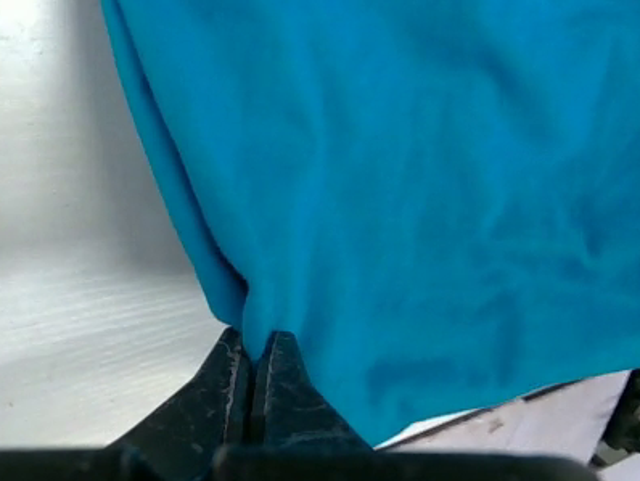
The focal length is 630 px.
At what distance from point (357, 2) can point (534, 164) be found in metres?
0.083

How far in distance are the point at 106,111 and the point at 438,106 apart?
0.100 m

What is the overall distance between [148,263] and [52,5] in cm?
7.9

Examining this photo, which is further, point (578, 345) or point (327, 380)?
point (578, 345)

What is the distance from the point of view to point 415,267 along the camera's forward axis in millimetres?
201

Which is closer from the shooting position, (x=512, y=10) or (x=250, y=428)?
(x=250, y=428)

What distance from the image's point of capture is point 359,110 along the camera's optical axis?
18.8 cm

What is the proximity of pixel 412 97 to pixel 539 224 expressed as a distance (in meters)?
0.063

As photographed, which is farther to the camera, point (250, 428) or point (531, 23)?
point (531, 23)

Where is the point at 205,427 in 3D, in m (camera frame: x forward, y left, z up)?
(0.086, 0.016, -0.026)

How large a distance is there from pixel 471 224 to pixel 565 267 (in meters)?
0.036

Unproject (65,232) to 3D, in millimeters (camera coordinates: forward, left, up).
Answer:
(178, 74, 2)

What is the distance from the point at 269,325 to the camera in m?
0.145

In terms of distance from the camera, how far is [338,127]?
0.185 meters

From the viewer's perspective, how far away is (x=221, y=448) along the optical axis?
78 mm

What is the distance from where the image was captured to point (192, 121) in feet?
0.506

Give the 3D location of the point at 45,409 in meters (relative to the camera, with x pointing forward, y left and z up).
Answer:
(0.199, 0.090, -0.055)

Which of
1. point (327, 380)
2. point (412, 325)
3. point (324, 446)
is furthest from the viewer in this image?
point (412, 325)

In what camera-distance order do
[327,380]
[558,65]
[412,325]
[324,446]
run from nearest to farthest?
1. [324,446]
2. [327,380]
3. [412,325]
4. [558,65]

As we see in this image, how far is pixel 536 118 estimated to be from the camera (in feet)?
0.711

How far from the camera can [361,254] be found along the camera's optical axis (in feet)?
0.625

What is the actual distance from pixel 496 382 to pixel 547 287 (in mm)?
37

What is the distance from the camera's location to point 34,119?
162 mm
